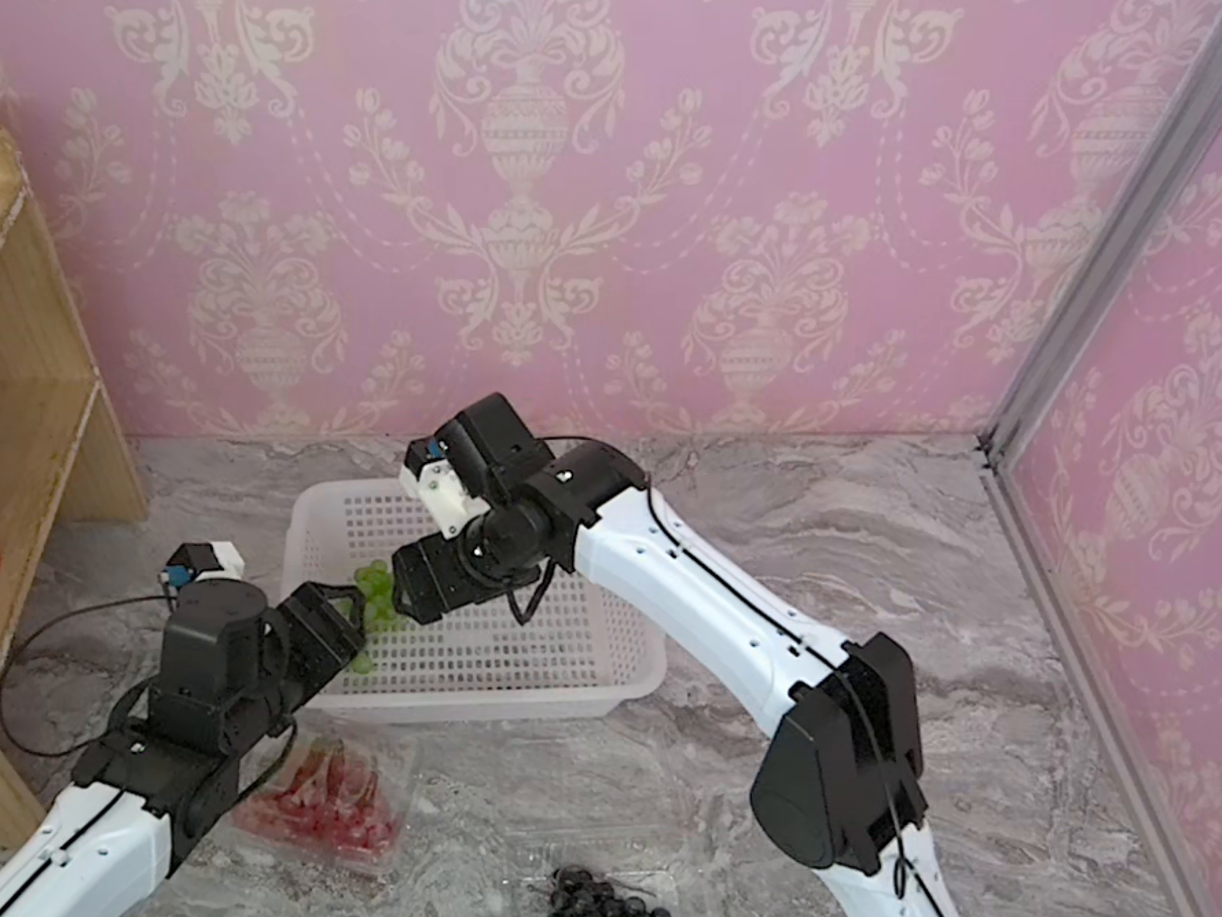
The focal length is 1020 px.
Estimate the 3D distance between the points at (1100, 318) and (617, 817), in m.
0.744
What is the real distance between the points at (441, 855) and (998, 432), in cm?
85.3
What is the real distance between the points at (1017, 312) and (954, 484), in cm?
20.3
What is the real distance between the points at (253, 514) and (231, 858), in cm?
40.8
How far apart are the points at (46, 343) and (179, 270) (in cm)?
18.3
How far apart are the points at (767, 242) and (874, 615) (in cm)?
40.4
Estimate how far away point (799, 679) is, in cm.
58.3
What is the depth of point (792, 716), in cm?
56.6
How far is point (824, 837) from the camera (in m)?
0.592
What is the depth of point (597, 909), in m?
0.847
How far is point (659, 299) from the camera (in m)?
1.099
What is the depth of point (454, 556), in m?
0.829
